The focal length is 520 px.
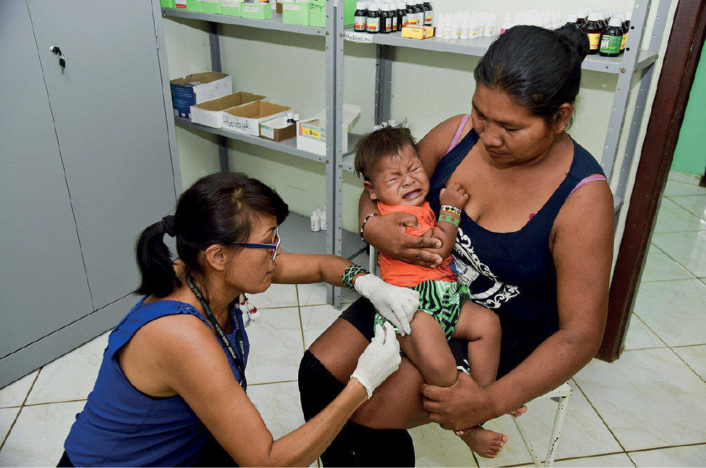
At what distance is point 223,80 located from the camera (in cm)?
312

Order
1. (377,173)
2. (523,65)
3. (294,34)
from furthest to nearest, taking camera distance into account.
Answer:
(294,34)
(377,173)
(523,65)

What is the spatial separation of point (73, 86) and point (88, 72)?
93 millimetres

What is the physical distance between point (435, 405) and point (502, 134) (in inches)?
28.2

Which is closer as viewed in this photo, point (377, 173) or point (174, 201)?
point (377, 173)

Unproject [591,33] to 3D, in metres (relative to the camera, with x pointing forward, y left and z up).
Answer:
(1.76, -0.80, 0.67)

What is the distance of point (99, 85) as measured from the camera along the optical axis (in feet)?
7.66

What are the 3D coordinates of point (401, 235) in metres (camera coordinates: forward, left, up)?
(1.56, -0.15, 0.00)

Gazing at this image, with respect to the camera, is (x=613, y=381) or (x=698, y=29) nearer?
(x=698, y=29)

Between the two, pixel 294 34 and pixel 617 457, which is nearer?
pixel 617 457

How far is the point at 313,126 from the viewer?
2.56m

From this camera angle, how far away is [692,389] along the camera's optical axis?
7.80 feet

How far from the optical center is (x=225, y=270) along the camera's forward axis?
51.3 inches

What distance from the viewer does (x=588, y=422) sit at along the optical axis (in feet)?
7.19

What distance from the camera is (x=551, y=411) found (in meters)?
2.25

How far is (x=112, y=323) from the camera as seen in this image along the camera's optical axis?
106 inches

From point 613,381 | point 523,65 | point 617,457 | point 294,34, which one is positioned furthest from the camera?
point 294,34

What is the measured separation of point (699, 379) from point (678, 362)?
0.12 metres

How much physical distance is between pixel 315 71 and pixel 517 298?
1.92 meters

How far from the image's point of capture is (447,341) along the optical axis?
1.54 metres

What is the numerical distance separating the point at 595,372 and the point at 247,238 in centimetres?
195

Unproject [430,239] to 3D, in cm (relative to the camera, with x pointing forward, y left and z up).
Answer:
(151, -22, -2)

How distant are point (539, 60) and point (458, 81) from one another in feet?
4.33
